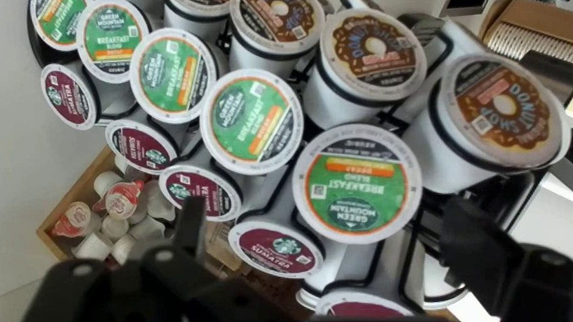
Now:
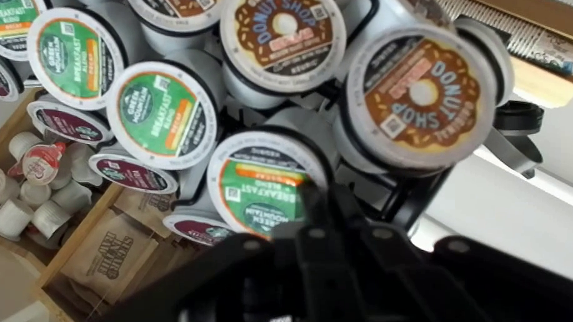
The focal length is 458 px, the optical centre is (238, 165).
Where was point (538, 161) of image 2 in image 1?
out of view
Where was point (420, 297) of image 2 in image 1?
on the gripper
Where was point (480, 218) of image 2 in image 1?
hidden
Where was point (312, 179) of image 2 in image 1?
moved
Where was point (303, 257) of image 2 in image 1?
on the gripper
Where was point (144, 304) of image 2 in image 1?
on the gripper
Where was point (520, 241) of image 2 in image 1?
out of view
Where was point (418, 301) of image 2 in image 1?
on the gripper
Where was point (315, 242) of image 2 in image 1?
on the gripper
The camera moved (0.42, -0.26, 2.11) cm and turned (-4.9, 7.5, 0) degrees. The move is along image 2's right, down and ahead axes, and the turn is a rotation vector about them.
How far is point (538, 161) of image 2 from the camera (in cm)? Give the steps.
Same point in image 1: out of view, so can't triangulate
Depth by eye ≈ 77.7 cm
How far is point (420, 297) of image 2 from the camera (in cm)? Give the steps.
Same point in image 1: it moves with the camera, so can't triangulate
Depth by eye ≈ 9.3 cm
